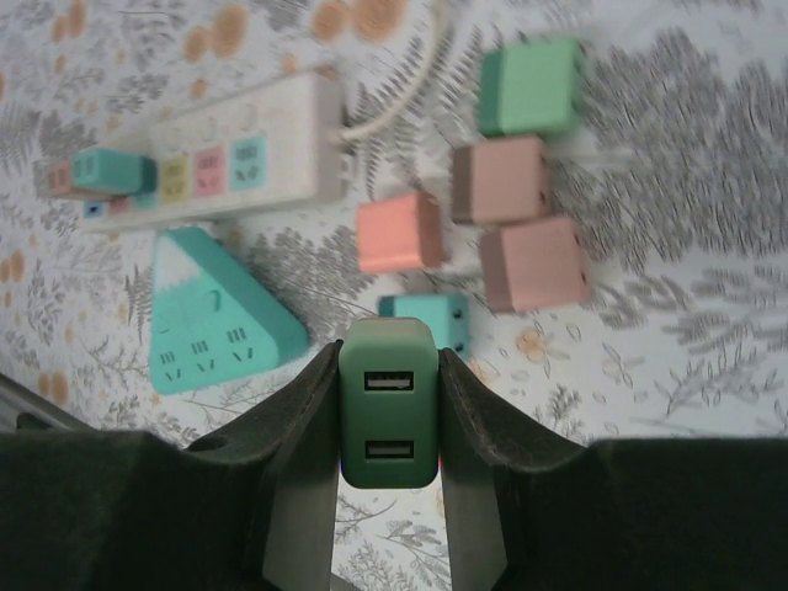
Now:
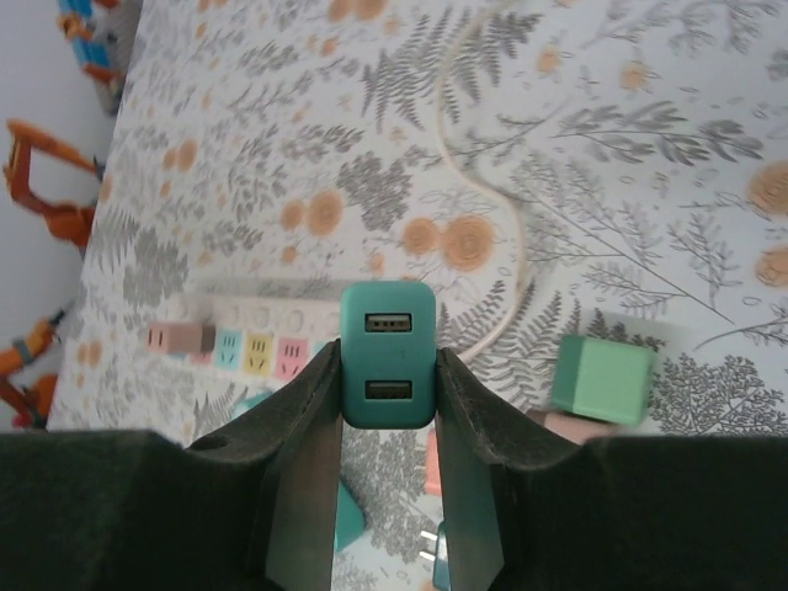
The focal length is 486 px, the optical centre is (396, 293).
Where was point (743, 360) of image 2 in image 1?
[673, 29]
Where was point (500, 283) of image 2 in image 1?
[417, 40]
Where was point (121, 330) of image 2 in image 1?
[39, 232]
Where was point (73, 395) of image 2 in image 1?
[4, 315]
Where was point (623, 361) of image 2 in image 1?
[547, 54]
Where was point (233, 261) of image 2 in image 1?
[141, 116]
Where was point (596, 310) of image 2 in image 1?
[518, 32]
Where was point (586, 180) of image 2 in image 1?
out of view
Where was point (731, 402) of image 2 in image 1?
[665, 80]
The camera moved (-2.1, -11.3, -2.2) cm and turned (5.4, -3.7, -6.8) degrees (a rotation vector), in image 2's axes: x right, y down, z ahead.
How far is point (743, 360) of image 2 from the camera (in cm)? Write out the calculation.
In image 1: (673, 29)
Lens distortion: small
Without the rotation = (673, 29) rotated by (-5.4, 3.7, 6.8) degrees = (730, 112)
Parallax in y = 112 − 360 = -248 px
Pixels from centre = 112 − 293 = -181 px
Depth = (focal length × move down − pixels from centre × move ahead) / parallax = (486 × (-11.3) − (-181) × (-2.2)) / (-248) = (-5491.8 − 398.2) / (-248) = -5890 / (-248) = 23.8 cm
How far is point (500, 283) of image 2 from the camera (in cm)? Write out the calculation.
In image 1: (417, 40)
Lens distortion: small
Without the rotation = (417, 40) rotated by (-5.4, 3.7, 6.8) degrees = (473, 100)
Parallax in y = 100 − 283 = -183 px
Pixels from centre = 100 − 293 = -193 px
Depth = (focal length × move down − pixels from centre × move ahead) / parallax = (486 × (-11.3) − (-193) × (-2.2)) / (-183) = (-5491.8 − 424.6) / (-183) = -5916.4 / (-183) = 32.3 cm
